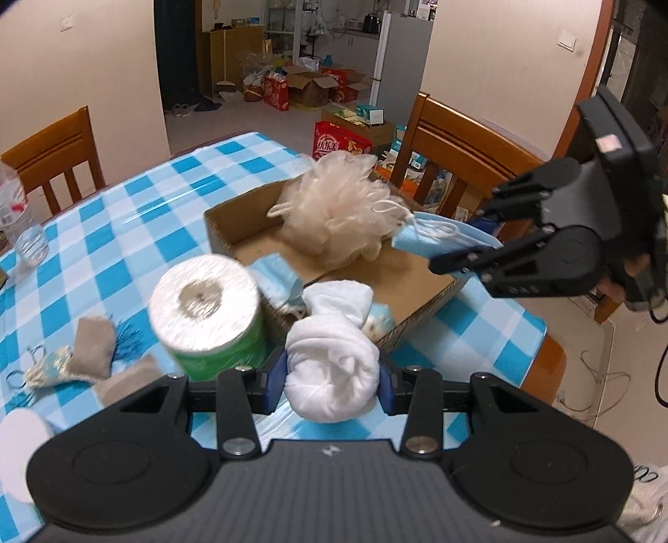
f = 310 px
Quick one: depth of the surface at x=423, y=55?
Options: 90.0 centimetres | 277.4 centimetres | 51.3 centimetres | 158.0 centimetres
158.0 centimetres
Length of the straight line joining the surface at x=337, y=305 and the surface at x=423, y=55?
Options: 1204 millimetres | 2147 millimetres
2147 millimetres
